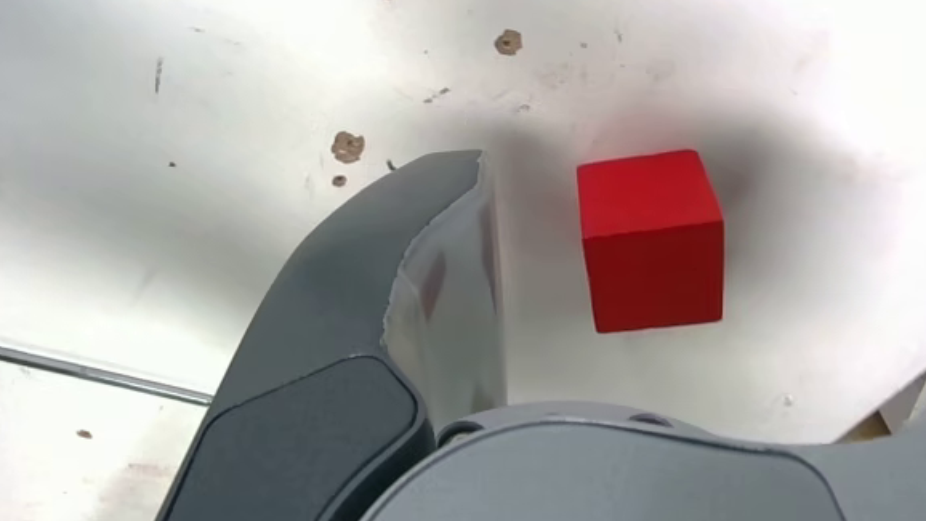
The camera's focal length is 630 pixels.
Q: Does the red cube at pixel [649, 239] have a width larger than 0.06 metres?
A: no
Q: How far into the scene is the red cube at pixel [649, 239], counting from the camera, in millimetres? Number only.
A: 175
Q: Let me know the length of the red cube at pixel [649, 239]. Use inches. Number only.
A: 2
